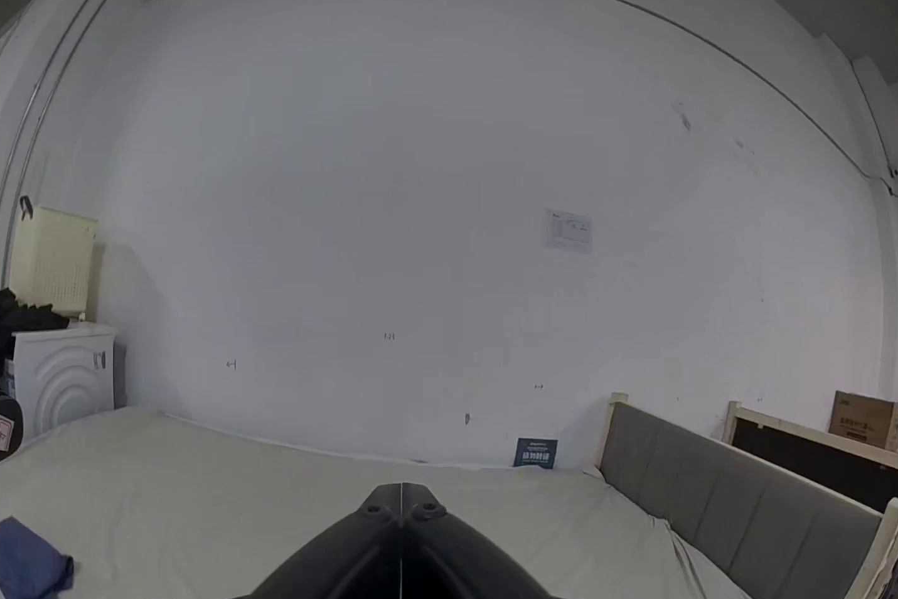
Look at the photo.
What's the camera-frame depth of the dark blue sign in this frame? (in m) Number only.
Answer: 1.351
